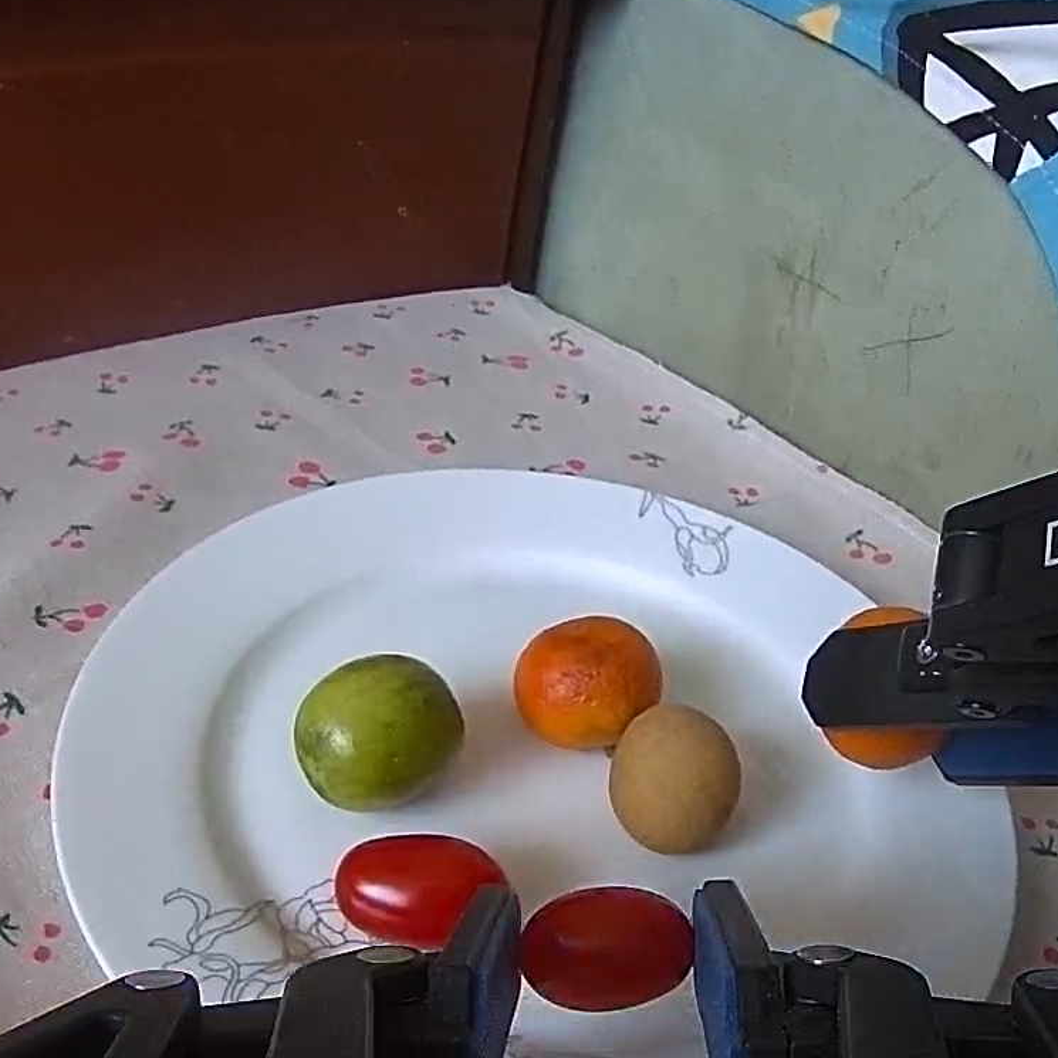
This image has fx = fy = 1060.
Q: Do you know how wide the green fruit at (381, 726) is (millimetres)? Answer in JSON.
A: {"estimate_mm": 32}
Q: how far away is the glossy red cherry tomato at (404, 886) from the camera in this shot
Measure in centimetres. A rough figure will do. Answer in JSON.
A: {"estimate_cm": 18}
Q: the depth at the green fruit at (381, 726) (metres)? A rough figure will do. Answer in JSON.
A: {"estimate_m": 0.19}
